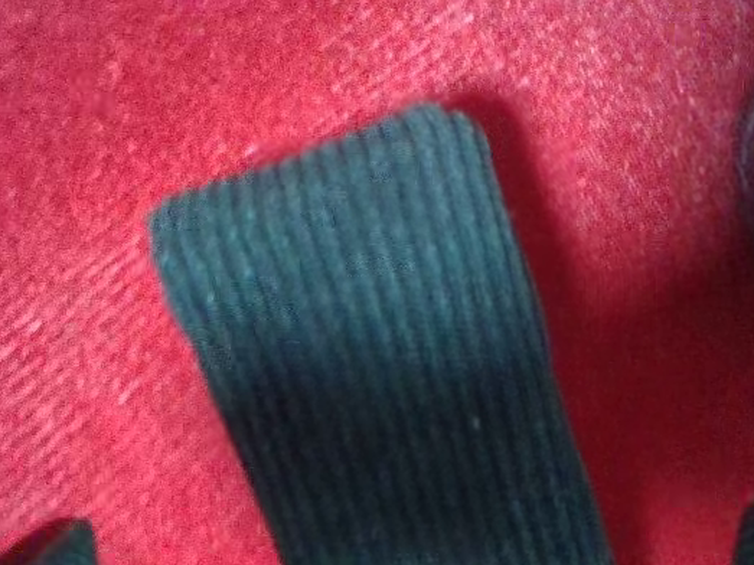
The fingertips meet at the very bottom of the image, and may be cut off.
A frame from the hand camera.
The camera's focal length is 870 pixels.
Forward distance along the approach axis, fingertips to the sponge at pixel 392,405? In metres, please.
0.020 m

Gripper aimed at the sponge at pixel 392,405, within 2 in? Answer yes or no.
yes

